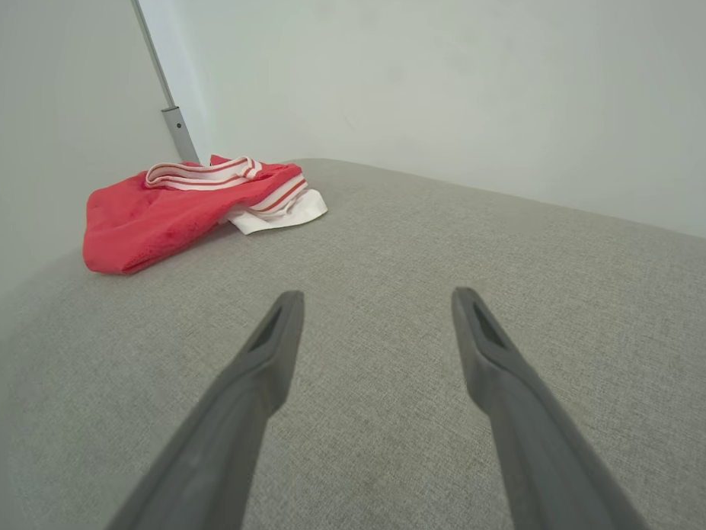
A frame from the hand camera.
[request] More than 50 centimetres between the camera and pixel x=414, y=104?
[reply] yes
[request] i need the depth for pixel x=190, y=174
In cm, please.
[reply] Looks like 52.3 centimetres.
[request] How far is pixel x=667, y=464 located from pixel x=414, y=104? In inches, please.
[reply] Looks like 24.0 inches.
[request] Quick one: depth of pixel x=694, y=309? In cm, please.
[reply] 21.5 centimetres.
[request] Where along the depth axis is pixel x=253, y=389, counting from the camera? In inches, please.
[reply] That's 3.1 inches.
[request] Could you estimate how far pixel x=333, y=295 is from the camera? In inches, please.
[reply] Around 11.2 inches.
